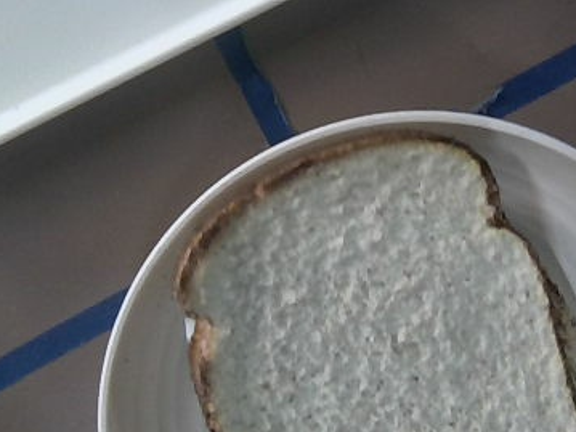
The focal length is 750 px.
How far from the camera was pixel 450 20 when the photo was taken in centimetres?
23.7

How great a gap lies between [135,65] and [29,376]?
113 mm

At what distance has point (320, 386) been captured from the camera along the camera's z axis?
0.208 m

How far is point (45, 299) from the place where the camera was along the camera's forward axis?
25.9 centimetres

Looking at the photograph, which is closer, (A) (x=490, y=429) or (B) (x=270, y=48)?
(A) (x=490, y=429)

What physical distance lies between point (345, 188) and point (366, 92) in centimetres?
5.3

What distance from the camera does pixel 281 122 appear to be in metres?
0.246

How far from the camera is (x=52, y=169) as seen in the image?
0.252m

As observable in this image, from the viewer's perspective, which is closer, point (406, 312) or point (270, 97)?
point (406, 312)

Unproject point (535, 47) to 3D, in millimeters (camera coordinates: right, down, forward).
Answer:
(80, -55, 237)

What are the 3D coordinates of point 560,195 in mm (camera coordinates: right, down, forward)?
(84, -6, 224)

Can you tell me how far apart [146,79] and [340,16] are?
66mm

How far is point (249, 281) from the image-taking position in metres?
0.204

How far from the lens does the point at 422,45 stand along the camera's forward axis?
0.785 feet

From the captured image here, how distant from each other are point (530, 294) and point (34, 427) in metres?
0.175

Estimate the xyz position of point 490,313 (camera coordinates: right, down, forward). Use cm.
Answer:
(5.8, 2.8, 20.8)

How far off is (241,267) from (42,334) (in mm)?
95

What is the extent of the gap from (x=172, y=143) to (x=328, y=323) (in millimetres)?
84

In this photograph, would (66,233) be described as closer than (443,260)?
No

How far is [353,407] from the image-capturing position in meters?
0.210

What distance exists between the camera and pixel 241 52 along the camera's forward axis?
0.243 meters
